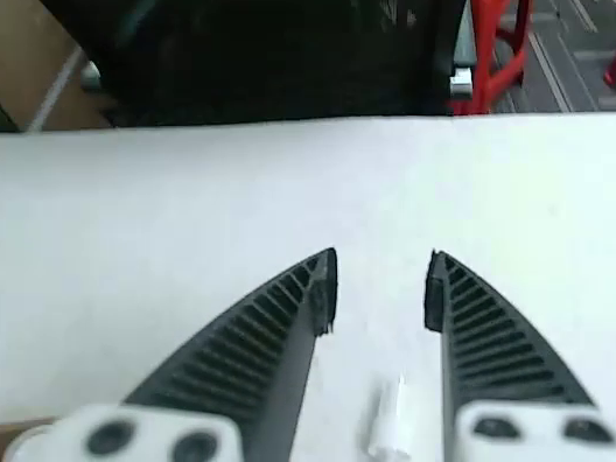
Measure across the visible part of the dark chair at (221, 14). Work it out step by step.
Physical span ≈ 44.2 cm
Endpoints: (53, 14), (461, 14)
Span in pixels = 461 - 53 = 408 px
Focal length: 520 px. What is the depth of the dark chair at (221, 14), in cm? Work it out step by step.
Depth = focal length · physical span / span in pixels = 520 · 44.2 / 408 = 56.3 cm
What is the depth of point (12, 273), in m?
0.372
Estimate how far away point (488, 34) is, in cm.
143.1
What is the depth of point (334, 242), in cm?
38.4
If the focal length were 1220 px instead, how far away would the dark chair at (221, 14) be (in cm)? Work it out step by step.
Depth = focal length · physical span / span in pixels = 1220 · 44.2 / 408 = 132.2 cm
